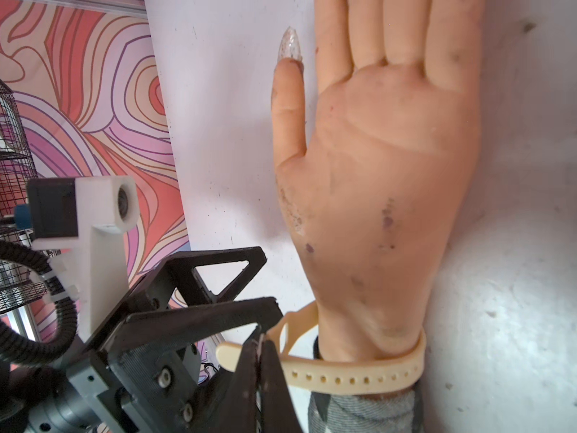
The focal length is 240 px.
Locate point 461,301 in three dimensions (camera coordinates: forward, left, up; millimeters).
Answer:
(112, -74, -34)

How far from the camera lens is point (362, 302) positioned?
106 mm

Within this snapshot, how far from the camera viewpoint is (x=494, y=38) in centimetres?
8.5

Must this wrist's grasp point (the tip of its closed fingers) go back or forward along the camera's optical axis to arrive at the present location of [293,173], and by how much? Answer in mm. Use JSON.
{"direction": "forward", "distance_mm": 30}

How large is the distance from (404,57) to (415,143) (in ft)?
0.098

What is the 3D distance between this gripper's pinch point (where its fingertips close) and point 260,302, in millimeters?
37

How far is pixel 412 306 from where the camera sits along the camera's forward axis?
0.331 ft

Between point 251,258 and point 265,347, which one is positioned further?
point 251,258

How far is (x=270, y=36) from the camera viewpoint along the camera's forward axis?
7.16 inches

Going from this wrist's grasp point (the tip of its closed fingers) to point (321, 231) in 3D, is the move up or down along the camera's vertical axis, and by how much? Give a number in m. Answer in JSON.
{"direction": "up", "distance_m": 0.044}

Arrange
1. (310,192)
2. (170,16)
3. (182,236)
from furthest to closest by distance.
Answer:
(182,236), (170,16), (310,192)

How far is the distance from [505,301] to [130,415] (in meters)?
0.163

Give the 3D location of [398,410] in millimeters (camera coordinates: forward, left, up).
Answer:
(104, -45, -74)

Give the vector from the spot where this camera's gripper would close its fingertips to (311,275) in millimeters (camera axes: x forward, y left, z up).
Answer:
(29, -19, 23)

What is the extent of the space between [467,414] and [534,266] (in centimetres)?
7.5

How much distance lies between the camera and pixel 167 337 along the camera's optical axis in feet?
0.351

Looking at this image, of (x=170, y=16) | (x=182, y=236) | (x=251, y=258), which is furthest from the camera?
(x=182, y=236)

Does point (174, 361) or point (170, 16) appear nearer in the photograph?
point (174, 361)

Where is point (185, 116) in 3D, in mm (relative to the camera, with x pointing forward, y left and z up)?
(422, 188, 169)

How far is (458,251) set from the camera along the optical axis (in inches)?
4.27

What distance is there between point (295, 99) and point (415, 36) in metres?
0.057

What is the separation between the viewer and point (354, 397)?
0.343 feet

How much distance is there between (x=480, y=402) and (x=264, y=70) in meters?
0.227

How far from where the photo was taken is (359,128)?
9.6 centimetres

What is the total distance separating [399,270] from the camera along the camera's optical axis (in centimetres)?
9.5

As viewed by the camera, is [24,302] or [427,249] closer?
[427,249]

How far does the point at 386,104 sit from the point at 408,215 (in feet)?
0.121
